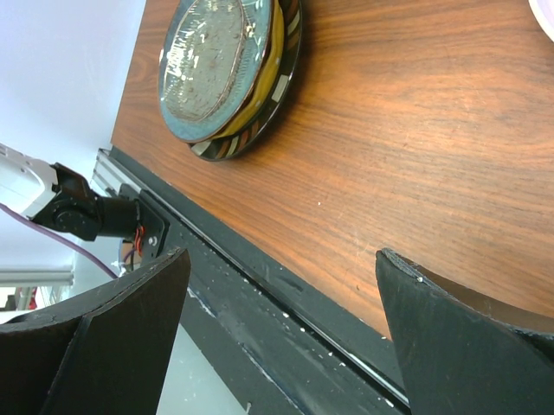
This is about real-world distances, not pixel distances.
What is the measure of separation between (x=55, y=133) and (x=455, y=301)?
2.654ft

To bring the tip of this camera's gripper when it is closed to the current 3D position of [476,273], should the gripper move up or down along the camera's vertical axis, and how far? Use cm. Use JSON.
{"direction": "down", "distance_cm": 2.1}

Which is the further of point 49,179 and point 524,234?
point 49,179

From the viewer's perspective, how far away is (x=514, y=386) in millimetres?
61

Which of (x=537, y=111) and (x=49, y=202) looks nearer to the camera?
(x=537, y=111)

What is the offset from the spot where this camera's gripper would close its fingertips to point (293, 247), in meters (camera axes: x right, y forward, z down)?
(0.010, 0.179, 0.016)

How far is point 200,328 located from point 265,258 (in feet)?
0.438

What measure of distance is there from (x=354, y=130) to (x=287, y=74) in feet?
0.292

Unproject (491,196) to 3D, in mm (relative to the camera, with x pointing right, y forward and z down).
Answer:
(132, 214, -10)

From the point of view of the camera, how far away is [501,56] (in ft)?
0.718

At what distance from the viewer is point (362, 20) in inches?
11.82

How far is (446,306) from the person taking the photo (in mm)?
84

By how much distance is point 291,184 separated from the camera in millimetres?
338

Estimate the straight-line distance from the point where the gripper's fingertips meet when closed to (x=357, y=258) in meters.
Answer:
0.143

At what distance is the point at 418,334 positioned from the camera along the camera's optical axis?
0.335 feet

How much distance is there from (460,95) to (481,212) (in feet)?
0.272

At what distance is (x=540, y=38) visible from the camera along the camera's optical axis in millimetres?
205

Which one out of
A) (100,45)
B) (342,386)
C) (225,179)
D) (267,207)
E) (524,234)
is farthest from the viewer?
(100,45)

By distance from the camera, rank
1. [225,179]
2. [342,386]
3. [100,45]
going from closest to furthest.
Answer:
[342,386]
[225,179]
[100,45]

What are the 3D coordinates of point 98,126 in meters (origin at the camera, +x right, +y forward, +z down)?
(-0.403, 0.732, -0.187)

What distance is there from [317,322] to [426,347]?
0.692ft

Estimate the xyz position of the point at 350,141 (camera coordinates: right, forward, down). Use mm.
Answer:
(57, 295, -62)

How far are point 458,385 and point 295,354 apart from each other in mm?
246

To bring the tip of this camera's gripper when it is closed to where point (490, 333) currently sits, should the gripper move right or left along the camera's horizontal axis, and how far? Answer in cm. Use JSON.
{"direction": "right", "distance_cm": 4.2}

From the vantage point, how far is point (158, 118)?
0.573 metres

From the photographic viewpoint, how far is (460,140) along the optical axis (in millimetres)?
231

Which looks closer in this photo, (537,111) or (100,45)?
(537,111)
